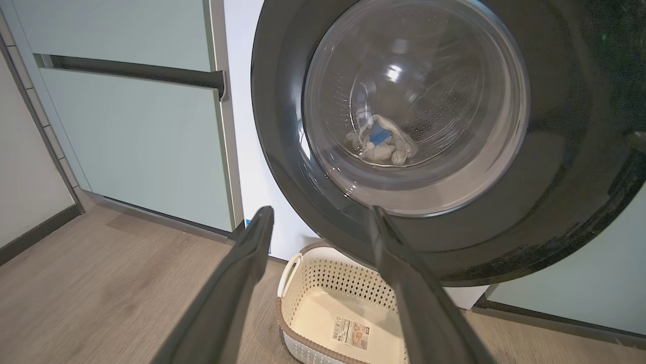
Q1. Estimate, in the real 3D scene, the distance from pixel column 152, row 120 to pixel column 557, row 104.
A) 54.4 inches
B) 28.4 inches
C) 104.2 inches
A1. B

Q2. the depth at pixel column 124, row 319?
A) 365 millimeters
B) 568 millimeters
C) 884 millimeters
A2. B

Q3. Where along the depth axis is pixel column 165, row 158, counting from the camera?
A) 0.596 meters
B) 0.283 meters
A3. A

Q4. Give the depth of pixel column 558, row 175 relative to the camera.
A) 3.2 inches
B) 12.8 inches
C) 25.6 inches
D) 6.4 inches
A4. B

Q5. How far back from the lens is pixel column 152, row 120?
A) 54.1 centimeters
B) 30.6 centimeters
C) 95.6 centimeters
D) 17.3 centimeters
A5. A

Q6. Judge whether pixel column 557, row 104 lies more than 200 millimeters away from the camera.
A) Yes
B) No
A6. A

